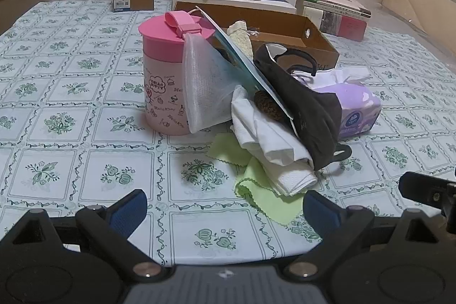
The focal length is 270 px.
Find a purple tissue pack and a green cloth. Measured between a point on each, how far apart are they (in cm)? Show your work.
Purple tissue pack: at (360, 106), depth ≈ 34.2 cm
Green cloth: at (251, 185), depth ≈ 28.4 cm
Difference across the image ≈ 18.8 cm
Depth difference = 34.2 − 28.4 = 5.8 cm
Distance = √(difference across the image² + depth difference²) = √(18.8² + 5.8²) = 19.7 cm
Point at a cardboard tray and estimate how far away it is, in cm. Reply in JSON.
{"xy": [289, 30], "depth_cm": 64.8}
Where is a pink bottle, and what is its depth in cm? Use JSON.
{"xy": [164, 33], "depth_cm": 27.3}
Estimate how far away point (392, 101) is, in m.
0.496
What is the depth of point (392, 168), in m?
0.342
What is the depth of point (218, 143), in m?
0.335
